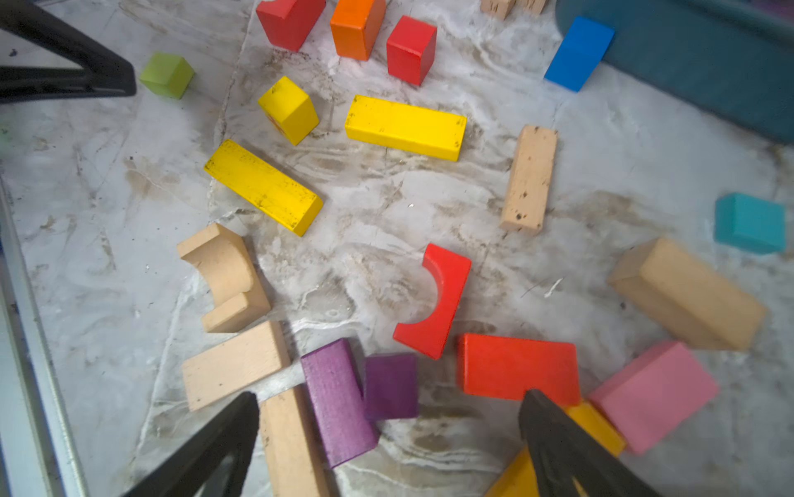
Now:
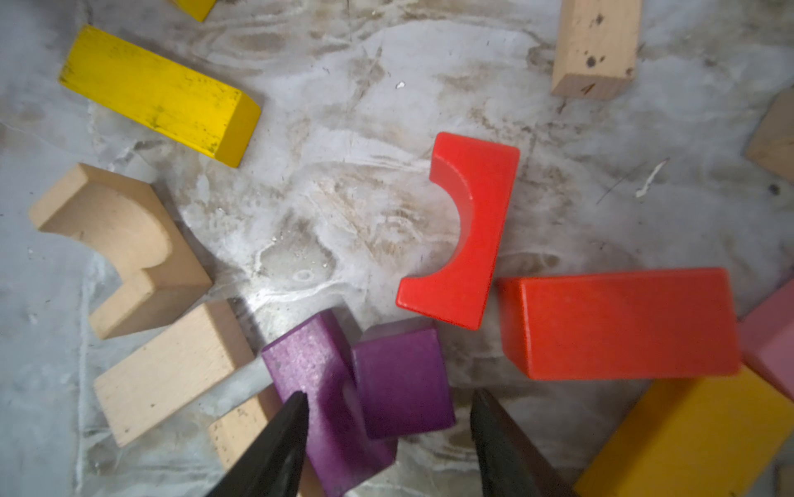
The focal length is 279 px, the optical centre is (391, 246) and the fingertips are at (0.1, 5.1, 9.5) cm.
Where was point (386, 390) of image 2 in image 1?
[380, 390]
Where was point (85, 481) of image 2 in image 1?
[147, 440]
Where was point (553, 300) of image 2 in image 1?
[481, 349]
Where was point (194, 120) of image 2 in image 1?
[285, 206]
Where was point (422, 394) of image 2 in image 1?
[401, 395]
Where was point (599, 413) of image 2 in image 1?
[513, 434]
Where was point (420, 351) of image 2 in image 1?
[404, 368]
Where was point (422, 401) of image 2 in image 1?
[401, 399]
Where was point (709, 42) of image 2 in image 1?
[589, 214]
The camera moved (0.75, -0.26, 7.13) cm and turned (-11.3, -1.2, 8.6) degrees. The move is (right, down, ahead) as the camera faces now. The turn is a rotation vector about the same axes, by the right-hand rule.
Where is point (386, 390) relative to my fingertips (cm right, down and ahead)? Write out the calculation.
Same point in image 1: (380, 390)
Lens distortion: small, but non-square pixels can throw off triangulation
Estimated depth ≈ 9.0 cm
Right of the camera ≈ -0.1 cm
Down from the camera ≈ 4.3 cm
From the fingertips = (right, down, depth) − fingertips = (-0.1, 4.3, 9.0) − (0.1, 5.1, 9.5) = (-0.2, -0.8, -0.5) cm
Is that point where the fingertips would close? yes
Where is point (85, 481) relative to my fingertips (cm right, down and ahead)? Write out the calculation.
Same point in image 1: (147, 440)
Lens distortion: small
Without the rotation = (147, 440) rotated by (11.3, 1.2, -8.6) degrees = (207, 393)
Parallax in x = 207 − 85 = 122 px
Pixels from centre = 207 − 391 = -184 px
Depth = (focal length × move right − pixels from centre × move ahead) / parallax = (279 × 0.75 − (-184) × 7.13) / 122 = (209.25 − (-1311.92)) / 122 = 1521.17 / 122 = 12.5 cm
Right of the camera ≈ -13.7 cm
Down from the camera ≈ 9.8 cm
From the fingertips = (right, down, depth) − fingertips = (-13.7, 9.8, 12.5) − (0.1, 5.1, 9.5) = (-13.8, 4.7, 3.0) cm
Is that point where the fingertips would close? no
